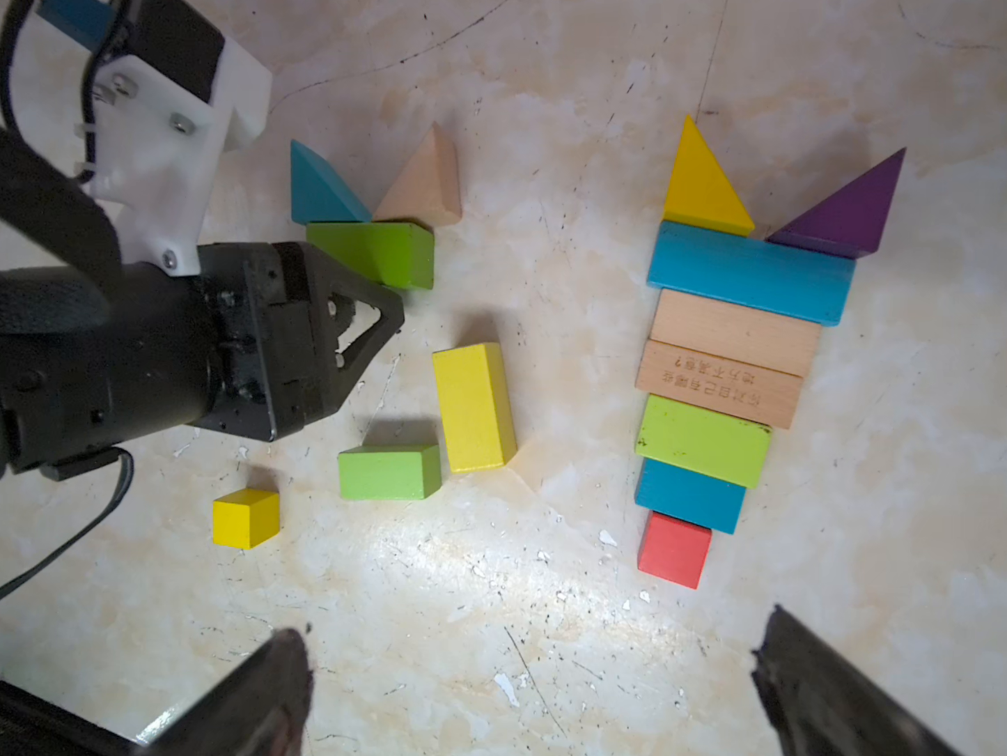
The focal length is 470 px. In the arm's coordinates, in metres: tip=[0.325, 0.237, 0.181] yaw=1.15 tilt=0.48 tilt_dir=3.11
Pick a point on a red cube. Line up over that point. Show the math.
Red cube: pixel (674, 548)
Where the gripper would land: (596, 477)
Offset right in the picture ≈ 0.042 m
Offset up in the picture ≈ -0.030 m
Picture right, in the arm's axes = (cos(yaw), sin(yaw)) = (cos(1.15), sin(1.15)) = (0.408, 0.913)
Picture up, in the arm's axes = (-sin(yaw), cos(yaw)) = (-0.913, 0.408)
Move = offset right · picture right + offset up · picture up = 0.042 · (0.408, 0.913) + (-0.030) · (-0.913, 0.408) = (0.045, 0.026) m
Goal = tip + move = (0.325, 0.237) + (0.045, 0.026) = (0.370, 0.263) m
Length of the move = √(0.045² + 0.026²) = 0.052 m
Lined up to begin with (within 0.02 m)? 0.052 ≥ 0.02, so no
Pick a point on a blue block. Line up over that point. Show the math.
Blue block: pixel (776, 279)
Where the gripper would land: (596, 477)
Offset right in the picture ≈ 0.086 m
Offset up in the picture ≈ 0.095 m
Picture right, in the arm's axes = (cos(yaw), sin(yaw)) = (cos(1.15), sin(1.15)) = (0.408, 0.913)
Picture up, in the arm's axes = (-sin(yaw), cos(yaw)) = (-0.913, 0.408)
Move = offset right · picture right + offset up · picture up = 0.086 · (0.408, 0.913) + 0.095 · (-0.913, 0.408) = (-0.052, 0.117) m
Goal = tip + move = (0.325, 0.237) + (-0.052, 0.117) = (0.273, 0.354) m
Length of the move = √((-0.052)² + 0.117²) = 0.128 m
Lined up to begin with (within 0.02 m)? 0.128 ≥ 0.02, so no
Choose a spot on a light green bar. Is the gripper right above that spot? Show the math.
Light green bar: pixel (693, 438)
Where the gripper would land: (596, 477)
Offset right in the picture ≈ 0.050 m
Offset up in the picture ≈ 0.023 m
Picture right, in the arm's axes = (cos(yaw), sin(yaw)) = (cos(1.15), sin(1.15)) = (0.408, 0.913)
Picture up, in the arm's axes = (-sin(yaw), cos(yaw)) = (-0.913, 0.408)
Move = offset right · picture right + offset up · picture up = 0.050 · (0.408, 0.913) + 0.023 · (-0.913, 0.408) = (-0.001, 0.055) m
Goal = tip + move = (0.325, 0.237) + (-0.001, 0.055) = (0.324, 0.292) m
Length of the move = √((-0.001)² + 0.055²) = 0.055 m
Lined up (within 0.02 m)? 0.055 ≥ 0.02, so no
